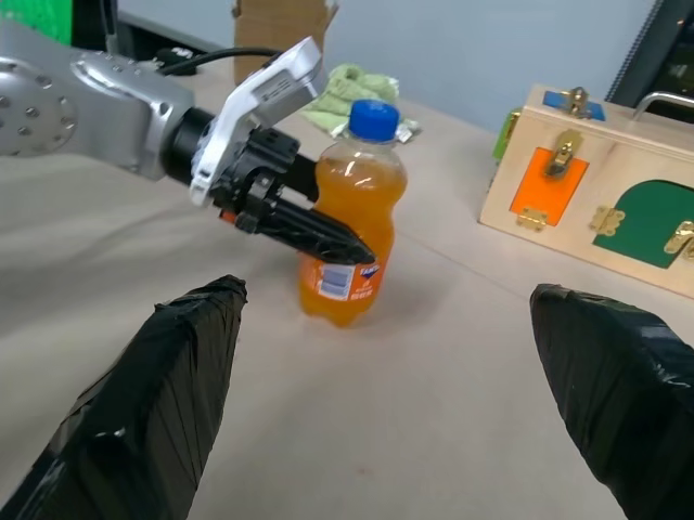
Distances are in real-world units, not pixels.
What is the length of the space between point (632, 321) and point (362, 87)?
0.572 meters

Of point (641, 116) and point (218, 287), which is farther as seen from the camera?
point (641, 116)

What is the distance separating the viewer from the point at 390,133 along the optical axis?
0.785ft

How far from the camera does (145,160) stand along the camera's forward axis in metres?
0.243

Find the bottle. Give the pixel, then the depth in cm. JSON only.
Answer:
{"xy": [350, 216], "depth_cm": 25.1}

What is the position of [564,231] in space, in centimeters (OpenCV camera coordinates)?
(20.9, -3.2, 40.5)

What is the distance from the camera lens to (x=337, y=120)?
567 millimetres

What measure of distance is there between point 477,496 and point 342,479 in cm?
6.7

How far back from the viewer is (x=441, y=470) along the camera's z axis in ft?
0.704

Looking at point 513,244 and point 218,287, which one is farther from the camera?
point 513,244

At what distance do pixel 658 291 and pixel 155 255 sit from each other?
1.421 ft

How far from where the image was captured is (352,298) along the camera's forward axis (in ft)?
0.918

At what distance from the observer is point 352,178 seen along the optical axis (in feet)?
0.779

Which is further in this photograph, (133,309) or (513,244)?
(513,244)

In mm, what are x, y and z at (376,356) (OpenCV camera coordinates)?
(19, 59, 270)

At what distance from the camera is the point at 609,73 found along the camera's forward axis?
2.282 feet

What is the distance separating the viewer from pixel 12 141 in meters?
0.204

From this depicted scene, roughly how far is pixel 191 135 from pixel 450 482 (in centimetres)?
23.2
